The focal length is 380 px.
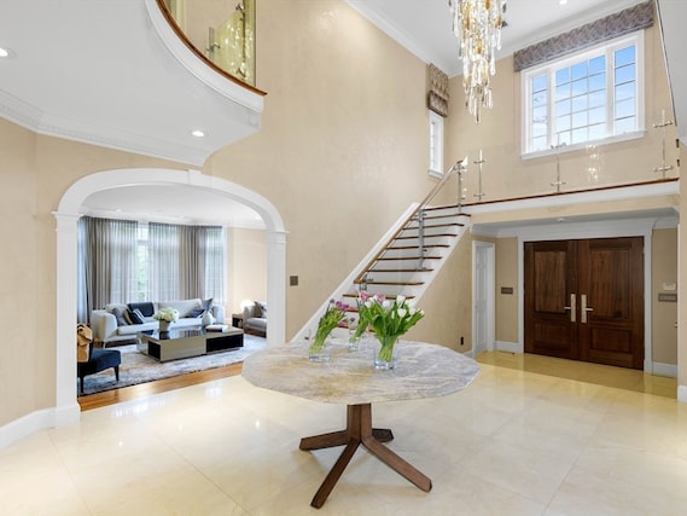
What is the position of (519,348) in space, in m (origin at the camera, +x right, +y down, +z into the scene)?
(3.26, 1.67, 6.95)

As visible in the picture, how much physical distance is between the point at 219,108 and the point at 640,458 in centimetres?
445

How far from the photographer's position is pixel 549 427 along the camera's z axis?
3513 millimetres

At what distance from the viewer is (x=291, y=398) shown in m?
4.26

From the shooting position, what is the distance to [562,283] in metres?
6.51

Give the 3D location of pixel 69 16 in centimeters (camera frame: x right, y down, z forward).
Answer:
(-147, -129, 204)

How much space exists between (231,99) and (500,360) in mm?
5647

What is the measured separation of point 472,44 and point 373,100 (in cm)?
269

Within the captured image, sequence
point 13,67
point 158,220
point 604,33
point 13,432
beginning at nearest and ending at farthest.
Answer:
point 13,67 → point 13,432 → point 604,33 → point 158,220

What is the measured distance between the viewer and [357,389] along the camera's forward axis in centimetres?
218

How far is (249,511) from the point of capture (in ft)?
7.59

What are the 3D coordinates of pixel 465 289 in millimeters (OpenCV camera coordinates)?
(2033, 520, 6266)

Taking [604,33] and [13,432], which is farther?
[604,33]

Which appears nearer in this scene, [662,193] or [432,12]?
[662,193]

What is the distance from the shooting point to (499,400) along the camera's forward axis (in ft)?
13.9

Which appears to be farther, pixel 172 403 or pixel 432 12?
pixel 432 12

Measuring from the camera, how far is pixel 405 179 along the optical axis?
7.61 metres

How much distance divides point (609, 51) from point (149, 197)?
8.85 metres

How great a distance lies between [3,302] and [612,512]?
4.69 metres

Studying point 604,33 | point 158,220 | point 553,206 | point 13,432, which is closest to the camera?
point 13,432

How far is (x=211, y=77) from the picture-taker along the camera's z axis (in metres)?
3.05

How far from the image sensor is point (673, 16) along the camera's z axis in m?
2.19

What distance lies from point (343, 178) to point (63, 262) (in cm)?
404
